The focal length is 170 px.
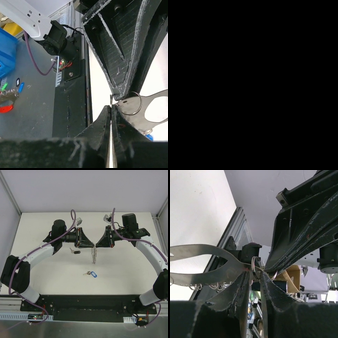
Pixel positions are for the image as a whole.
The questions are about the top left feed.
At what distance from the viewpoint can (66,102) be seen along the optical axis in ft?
1.848

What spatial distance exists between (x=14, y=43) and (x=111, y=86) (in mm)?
888

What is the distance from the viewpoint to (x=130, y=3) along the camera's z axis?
0.497 ft

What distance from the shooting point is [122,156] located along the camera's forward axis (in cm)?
4.2

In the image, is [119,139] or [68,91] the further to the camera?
[68,91]

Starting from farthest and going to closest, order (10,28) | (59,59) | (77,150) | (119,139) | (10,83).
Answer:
(10,28)
(10,83)
(59,59)
(119,139)
(77,150)

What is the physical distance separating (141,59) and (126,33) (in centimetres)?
2.8

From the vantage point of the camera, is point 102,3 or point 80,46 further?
point 80,46

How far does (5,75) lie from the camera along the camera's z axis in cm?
89.8

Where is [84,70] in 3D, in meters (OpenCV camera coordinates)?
(0.002, -0.045, 0.569)

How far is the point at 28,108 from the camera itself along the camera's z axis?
2.246 ft

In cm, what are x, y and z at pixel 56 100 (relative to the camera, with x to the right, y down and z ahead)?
(-9.2, 5.6, 59.8)

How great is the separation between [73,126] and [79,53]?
256mm

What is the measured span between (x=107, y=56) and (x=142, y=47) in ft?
0.121

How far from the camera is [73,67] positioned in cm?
60.1

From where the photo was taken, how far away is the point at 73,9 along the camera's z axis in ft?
2.492

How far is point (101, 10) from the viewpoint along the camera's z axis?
0.160m
